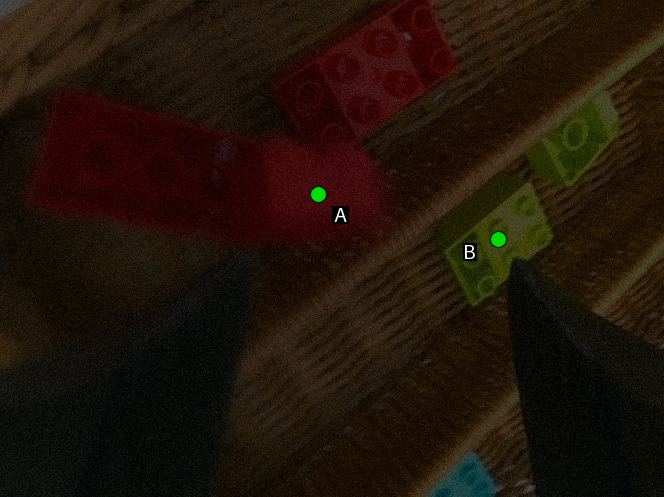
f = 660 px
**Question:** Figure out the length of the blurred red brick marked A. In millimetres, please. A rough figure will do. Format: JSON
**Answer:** {"estimate_mm": 99}

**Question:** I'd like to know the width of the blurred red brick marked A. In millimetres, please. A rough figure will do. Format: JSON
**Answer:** {"estimate_mm": 30}

